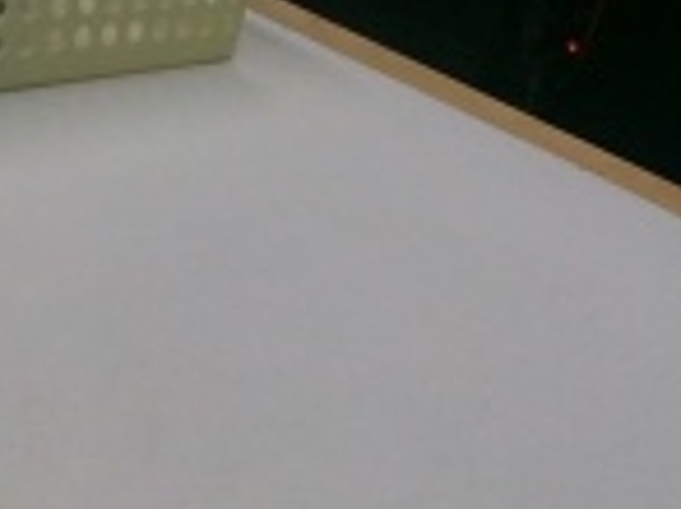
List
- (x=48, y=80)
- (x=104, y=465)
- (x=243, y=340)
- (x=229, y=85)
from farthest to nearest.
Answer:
(x=229, y=85), (x=48, y=80), (x=243, y=340), (x=104, y=465)

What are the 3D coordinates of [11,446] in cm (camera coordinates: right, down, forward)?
(-8.3, 4.8, 24.6)

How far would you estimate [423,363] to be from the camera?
1.074 feet

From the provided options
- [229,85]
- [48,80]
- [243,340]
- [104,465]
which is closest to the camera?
[104,465]

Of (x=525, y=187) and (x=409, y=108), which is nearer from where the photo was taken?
(x=525, y=187)

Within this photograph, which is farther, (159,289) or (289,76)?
(289,76)

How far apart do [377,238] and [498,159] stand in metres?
0.132

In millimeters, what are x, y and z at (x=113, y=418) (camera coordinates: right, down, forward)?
(-61, 44, 265)

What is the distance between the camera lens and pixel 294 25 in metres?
0.661

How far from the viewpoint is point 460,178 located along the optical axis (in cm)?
46.8

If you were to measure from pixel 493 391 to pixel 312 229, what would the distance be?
0.104 metres

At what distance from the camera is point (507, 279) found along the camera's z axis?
1.283ft

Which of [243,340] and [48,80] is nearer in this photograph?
[243,340]

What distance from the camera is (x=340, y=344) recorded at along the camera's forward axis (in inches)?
12.74

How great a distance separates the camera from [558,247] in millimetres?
431

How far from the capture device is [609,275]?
0.419 meters

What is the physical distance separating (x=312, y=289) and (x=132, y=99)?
0.521 ft

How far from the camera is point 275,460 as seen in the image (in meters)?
0.267

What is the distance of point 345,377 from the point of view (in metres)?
0.309

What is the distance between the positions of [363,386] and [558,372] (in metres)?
0.075

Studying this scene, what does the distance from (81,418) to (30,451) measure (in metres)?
0.019

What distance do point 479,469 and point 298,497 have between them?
58mm

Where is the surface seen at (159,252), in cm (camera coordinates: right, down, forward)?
(-6.3, 0.0, 34.5)
